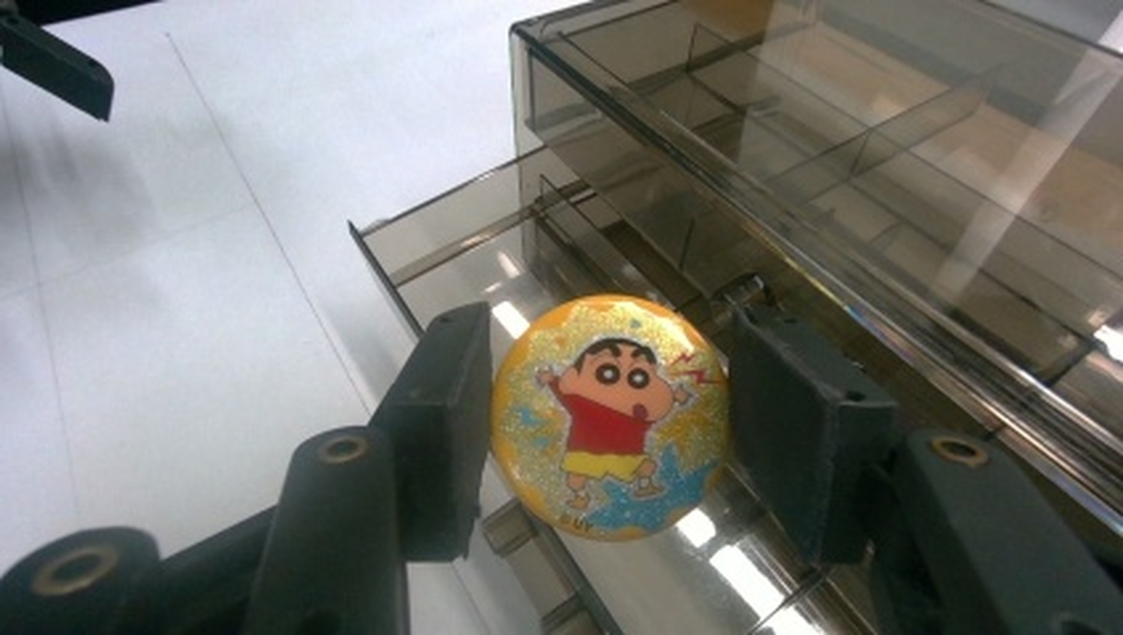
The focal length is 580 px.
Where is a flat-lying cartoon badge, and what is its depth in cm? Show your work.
Position in the image: (610, 403)
Opposite edges: (610, 297), (610, 538)
Span in the image = 538 - 297 = 241 px
Actual span: about 3.6 cm
Depth = focal length * actual span / span in the image = 580 * 3.6 / 241 = 8.7 cm
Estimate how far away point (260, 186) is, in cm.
27.9
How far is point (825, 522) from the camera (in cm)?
7.1
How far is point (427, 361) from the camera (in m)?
0.083
